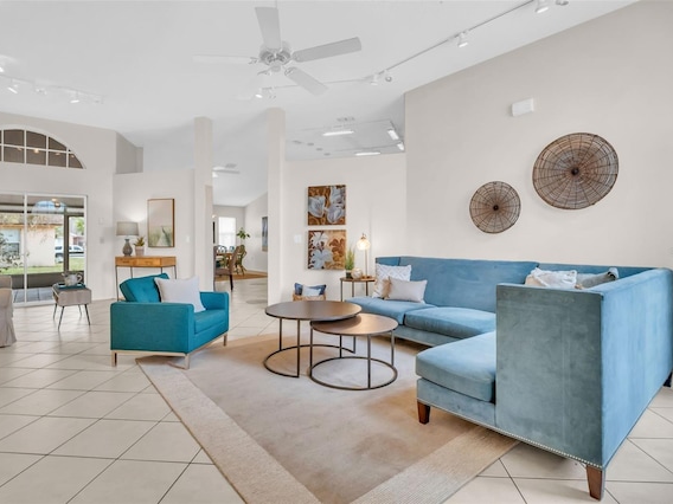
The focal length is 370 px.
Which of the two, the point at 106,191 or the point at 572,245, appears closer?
the point at 572,245

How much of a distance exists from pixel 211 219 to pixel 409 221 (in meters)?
3.82

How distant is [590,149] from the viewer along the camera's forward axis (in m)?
3.80

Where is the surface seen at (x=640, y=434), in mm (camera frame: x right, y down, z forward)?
(1875, 1131, 2290)

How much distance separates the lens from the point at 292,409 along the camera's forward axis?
256 centimetres

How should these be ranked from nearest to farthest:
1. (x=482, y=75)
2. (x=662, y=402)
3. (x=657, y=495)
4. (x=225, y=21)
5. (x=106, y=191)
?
(x=657, y=495) → (x=662, y=402) → (x=225, y=21) → (x=482, y=75) → (x=106, y=191)

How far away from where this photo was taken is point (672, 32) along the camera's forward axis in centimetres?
335

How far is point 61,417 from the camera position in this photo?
8.00 ft

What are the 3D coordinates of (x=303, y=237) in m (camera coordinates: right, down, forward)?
(-0.56, -0.25, 6.34)

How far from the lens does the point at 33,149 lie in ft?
21.9

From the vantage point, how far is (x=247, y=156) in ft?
30.6

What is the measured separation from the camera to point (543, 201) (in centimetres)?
418

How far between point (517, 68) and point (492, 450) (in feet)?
13.9

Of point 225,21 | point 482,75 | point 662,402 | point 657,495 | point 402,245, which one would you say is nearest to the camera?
point 657,495

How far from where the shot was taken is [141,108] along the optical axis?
6.16 meters

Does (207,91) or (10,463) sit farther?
(207,91)

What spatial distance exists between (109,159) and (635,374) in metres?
8.57

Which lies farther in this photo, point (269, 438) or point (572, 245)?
point (572, 245)

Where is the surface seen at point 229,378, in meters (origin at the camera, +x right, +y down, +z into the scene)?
(-0.92, 1.09, 3.16)

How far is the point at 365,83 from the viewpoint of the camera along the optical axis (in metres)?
5.25

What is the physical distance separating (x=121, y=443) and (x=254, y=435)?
76cm

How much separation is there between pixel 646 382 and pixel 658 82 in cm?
283

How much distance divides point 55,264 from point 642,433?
8711 millimetres
